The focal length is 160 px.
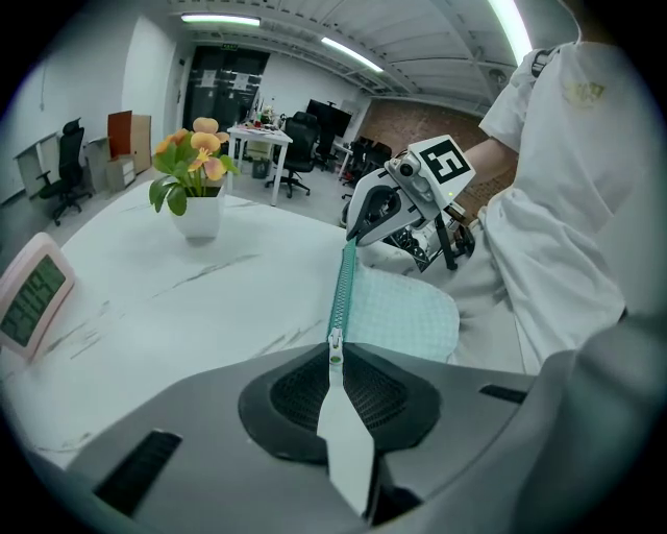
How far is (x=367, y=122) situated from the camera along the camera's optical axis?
3.271 meters

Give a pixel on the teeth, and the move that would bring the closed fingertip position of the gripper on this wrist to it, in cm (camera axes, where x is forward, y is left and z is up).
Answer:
(343, 283), offset (4.4, -0.1, 3.8)

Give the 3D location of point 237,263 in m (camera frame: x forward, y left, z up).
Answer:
(0.185, 0.126, 0.005)

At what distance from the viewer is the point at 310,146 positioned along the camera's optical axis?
1.912 meters

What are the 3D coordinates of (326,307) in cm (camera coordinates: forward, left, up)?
(19.1, 1.0, -5.0)

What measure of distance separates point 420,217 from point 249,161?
11.925 ft

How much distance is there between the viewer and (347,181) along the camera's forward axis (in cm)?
331.0

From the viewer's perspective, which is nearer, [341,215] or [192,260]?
[192,260]

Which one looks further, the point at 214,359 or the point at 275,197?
the point at 275,197

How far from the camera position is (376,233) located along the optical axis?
19.8 centimetres

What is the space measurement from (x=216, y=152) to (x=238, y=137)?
4.991ft

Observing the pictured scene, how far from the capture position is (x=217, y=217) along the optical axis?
0.574 feet

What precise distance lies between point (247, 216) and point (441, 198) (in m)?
0.305

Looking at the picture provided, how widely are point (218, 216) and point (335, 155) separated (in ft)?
14.433

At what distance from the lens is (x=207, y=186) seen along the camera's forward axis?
0.510ft

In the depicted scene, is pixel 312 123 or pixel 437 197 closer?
pixel 437 197

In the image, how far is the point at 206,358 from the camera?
0.105m

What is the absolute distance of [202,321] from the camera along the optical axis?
123 millimetres
